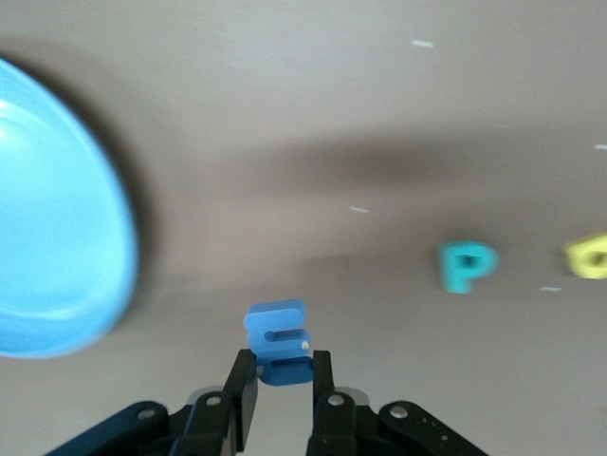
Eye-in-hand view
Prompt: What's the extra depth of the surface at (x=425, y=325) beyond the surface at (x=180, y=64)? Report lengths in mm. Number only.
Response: 45

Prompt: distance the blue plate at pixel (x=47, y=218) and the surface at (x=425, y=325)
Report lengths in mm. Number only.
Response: 253

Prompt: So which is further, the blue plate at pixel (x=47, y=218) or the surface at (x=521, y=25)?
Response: blue plate at pixel (x=47, y=218)

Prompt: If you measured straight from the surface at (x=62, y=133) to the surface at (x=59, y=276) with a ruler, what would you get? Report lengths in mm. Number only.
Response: 98

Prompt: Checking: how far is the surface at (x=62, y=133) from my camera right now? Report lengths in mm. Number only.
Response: 207

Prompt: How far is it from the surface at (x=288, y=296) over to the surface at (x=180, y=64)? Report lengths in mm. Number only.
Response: 152

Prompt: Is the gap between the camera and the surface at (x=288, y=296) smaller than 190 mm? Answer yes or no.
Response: No

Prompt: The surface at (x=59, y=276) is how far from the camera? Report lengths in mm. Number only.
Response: 246

